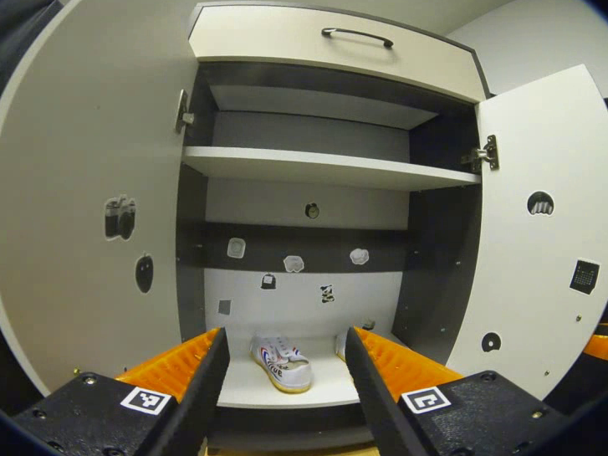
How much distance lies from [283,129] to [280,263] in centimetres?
34.2

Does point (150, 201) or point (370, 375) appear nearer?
point (370, 375)

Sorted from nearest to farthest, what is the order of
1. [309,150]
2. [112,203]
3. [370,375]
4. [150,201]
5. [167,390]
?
[167,390] < [370,375] < [112,203] < [150,201] < [309,150]

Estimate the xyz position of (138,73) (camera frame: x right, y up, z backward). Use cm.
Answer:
(-13.0, 13.8, -14.7)

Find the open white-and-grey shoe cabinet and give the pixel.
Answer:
(329, 51)

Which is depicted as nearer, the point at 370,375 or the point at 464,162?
the point at 370,375

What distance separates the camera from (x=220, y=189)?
55.3 centimetres

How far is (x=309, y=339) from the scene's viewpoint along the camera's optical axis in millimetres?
608

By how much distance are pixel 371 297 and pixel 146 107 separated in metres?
0.64

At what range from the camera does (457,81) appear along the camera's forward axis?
341 millimetres

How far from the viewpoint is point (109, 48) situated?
9.8 cm

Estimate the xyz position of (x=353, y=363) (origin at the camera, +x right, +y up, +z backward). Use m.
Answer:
(0.028, -0.084, -0.127)

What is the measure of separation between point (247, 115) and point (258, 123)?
0.03m

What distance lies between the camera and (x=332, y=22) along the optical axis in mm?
299

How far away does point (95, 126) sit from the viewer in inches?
4.55

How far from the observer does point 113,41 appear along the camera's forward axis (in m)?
0.10

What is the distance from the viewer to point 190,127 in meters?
0.32

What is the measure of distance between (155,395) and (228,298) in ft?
1.77
